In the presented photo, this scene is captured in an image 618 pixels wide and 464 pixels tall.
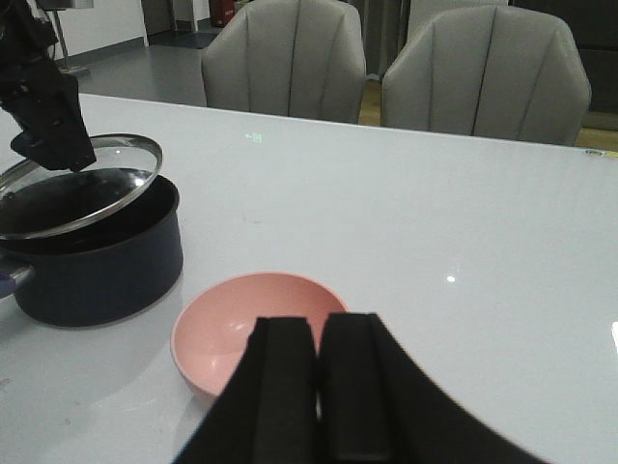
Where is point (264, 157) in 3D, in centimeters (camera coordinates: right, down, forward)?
(-6.8, -10.3, 77.1)

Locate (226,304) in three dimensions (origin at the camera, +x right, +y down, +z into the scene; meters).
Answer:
(-0.067, 0.069, 0.397)

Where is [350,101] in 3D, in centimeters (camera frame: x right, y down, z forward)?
(11.6, -31.8, 126.3)

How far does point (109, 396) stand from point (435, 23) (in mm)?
1152

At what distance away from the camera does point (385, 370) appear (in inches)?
3.27

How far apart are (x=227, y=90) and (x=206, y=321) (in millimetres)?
1115

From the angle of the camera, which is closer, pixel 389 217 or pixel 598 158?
pixel 389 217

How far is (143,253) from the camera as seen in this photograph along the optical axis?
41.9 cm

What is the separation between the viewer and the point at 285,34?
1.38 meters

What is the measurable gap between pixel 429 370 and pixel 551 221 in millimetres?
317

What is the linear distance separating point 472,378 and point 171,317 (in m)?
0.27

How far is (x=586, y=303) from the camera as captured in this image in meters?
0.47

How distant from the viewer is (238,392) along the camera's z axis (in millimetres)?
78

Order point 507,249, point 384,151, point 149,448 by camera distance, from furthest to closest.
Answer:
1. point 384,151
2. point 507,249
3. point 149,448

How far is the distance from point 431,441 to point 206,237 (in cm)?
51.9

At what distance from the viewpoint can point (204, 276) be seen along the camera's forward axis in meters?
0.50

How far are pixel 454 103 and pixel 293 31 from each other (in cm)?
50.4

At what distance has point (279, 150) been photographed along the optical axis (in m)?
0.80

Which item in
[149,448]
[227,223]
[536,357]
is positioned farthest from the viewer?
[227,223]

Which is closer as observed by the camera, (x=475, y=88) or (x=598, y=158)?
(x=598, y=158)

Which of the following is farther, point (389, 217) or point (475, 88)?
point (475, 88)

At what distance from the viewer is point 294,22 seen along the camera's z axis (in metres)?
1.37

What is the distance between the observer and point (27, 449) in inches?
13.08
